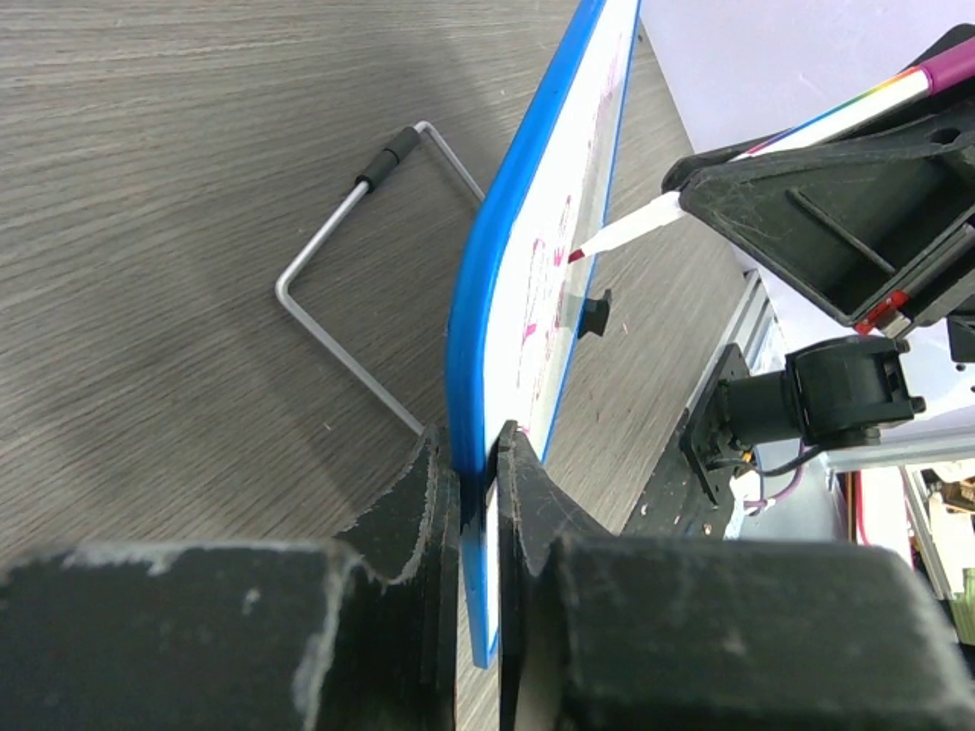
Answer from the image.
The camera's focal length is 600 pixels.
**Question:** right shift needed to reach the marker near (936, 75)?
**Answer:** yep

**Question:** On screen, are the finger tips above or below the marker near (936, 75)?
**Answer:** below

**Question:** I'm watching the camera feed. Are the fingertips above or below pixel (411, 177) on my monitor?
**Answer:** below

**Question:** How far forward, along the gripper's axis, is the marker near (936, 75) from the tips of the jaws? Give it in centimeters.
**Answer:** 11.9

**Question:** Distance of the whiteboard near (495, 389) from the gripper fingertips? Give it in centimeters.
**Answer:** 3.3

